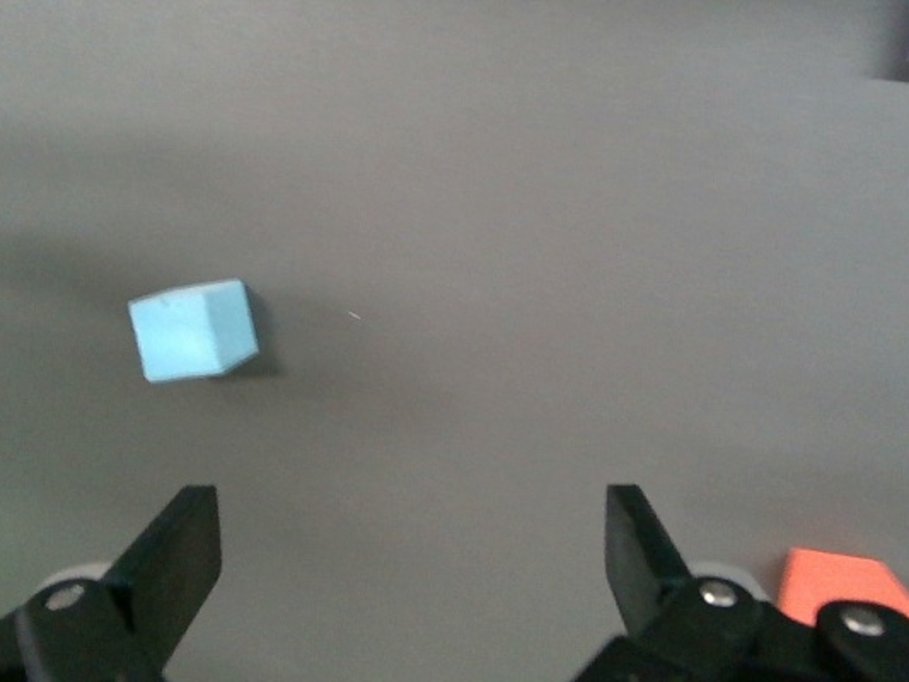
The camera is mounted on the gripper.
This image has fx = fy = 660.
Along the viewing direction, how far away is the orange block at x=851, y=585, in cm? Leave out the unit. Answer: 46
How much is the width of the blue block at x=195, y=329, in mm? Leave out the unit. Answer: 84
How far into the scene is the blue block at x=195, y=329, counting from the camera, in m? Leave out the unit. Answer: 0.47
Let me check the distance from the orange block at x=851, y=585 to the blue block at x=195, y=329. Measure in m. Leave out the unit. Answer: 0.50
